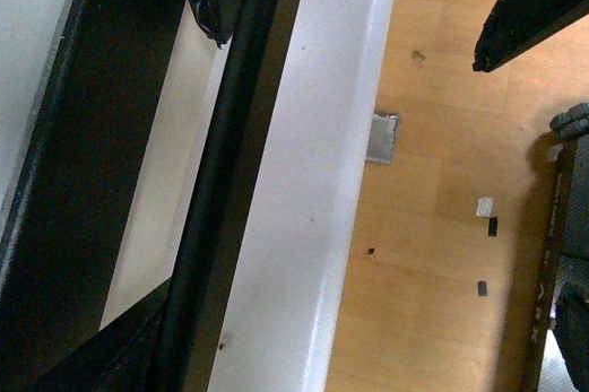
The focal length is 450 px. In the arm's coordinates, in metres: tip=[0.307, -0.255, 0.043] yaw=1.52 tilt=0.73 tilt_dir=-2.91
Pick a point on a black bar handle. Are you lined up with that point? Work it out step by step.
Black bar handle: at (219, 245)
Spot straight below the gripper: (424, 265)
Offset right in the picture ≈ -0.022 m
Offset up in the picture ≈ 0.005 m
Picture right, in the arm's axes = (cos(yaw), sin(yaw)) = (cos(1.52), sin(1.52)) = (0.051, 0.999)
Picture up, in the arm's axes = (-sin(yaw), cos(yaw)) = (-0.999, 0.051)
Move = offset right × picture right + offset up × picture up = -0.022 × (0.051, 0.999) + 0.005 × (-0.999, 0.051) = (-0.006, -0.022) m
New position = tip + move = (0.307, -0.255) + (-0.006, -0.022) = (0.301, -0.277) m
Length of the move = √((-0.006)² + (-0.022)²) = 0.023 m
Lined up (within 0.02 m)? 0.023 ≥ 0.02, so no
